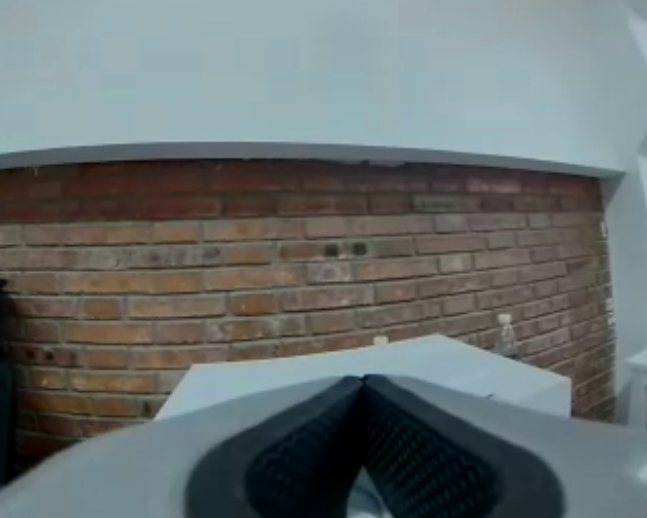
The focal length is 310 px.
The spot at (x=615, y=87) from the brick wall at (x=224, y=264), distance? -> Going straight from the spot at (x=615, y=87) to the brick wall at (x=224, y=264) covers 159 cm.
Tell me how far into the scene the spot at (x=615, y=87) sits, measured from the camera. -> The range from the camera to the spot at (x=615, y=87) is 83 cm.
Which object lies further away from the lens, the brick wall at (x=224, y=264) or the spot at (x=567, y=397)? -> Of the brick wall at (x=224, y=264) and the spot at (x=567, y=397), the more remote from the camera is the brick wall at (x=224, y=264).
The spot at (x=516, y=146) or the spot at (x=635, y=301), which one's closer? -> From the camera's viewpoint, the closer of the spot at (x=635, y=301) and the spot at (x=516, y=146) is the spot at (x=516, y=146).
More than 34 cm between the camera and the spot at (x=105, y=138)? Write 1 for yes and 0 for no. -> 1
